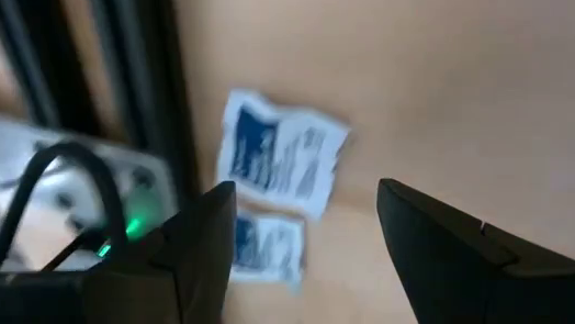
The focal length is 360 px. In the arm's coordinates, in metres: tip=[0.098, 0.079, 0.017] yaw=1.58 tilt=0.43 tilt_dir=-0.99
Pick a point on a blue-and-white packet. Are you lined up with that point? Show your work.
Blue-and-white packet: at (282, 141)
Where the gripper would land: (324, 148)
Gap right in the picture ≈ -0.016 m
Gap up in the picture ≈ 0.000 m
Picture right, in the arm's axes = (cos(yaw), sin(yaw)) = (cos(1.58), sin(1.58)) = (-0.009, 1.000)
Picture up, in the arm's axes = (-sin(yaw), cos(yaw)) = (-1.000, -0.009)
Move = gap right × picture right + gap up × picture up = -0.016 × (-0.009, 1.000) + 0.000 × (-1.000, -0.009) = (0.000, -0.016) m
New position = tip + move = (0.098, 0.079) + (0.000, -0.016) = (0.098, 0.063) m
Distance to move = √(0.000² + (-0.016)²) = 0.016 m
Lined up (within 0.02 m)? 0.016 < 0.02, so yes
